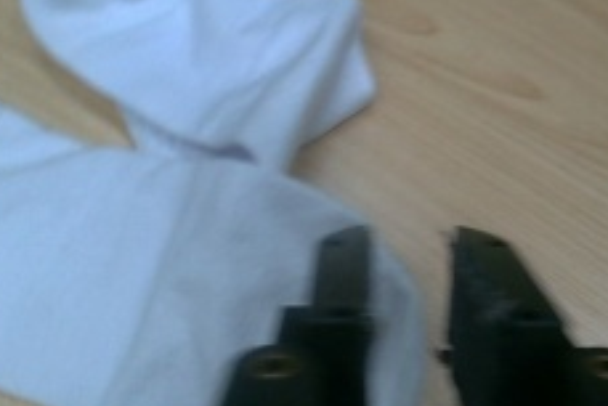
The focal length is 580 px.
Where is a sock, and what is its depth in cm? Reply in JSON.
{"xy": [213, 43], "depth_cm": 21.4}
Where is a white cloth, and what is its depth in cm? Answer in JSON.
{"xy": [70, 271], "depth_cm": 17.5}
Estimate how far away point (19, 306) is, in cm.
16.9
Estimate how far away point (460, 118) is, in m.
0.217
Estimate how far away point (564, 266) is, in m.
0.199
